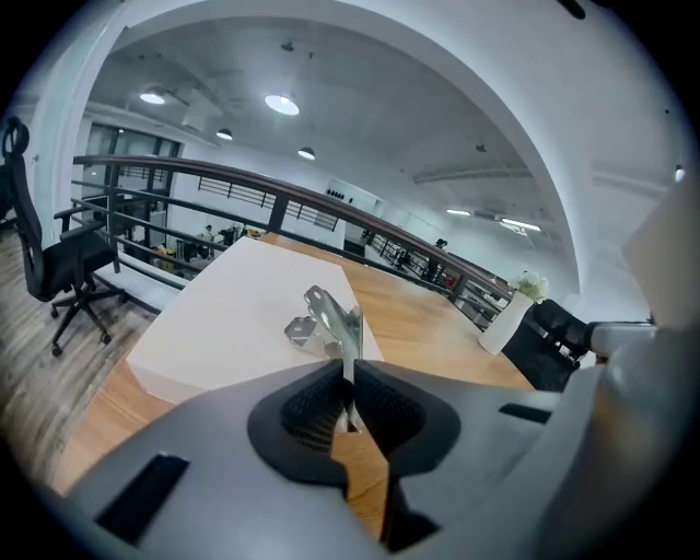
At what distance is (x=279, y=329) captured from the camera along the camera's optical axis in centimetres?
17.1

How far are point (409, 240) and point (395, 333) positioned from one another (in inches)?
25.73

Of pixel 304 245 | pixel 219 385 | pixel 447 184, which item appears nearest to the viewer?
pixel 219 385

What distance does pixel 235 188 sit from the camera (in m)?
5.222

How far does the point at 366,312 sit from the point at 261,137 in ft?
22.751

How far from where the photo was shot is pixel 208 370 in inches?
3.89

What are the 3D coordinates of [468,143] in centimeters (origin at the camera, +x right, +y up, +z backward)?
(258.5, 294.6, -250.4)

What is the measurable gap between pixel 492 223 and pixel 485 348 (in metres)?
6.849

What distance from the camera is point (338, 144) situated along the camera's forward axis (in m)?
4.798

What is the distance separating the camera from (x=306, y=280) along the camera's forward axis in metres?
0.291

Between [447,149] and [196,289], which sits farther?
[447,149]

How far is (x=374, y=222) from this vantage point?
0.815 meters

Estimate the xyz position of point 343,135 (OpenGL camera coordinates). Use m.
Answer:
(-0.168, 4.849, -4.502)

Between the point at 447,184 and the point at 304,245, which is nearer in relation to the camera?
the point at 304,245

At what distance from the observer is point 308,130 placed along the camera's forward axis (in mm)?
4310

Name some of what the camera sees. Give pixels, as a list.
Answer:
- metal clip (330,321)

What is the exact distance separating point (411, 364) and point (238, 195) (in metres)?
7.809

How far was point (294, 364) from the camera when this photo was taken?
0.464 feet
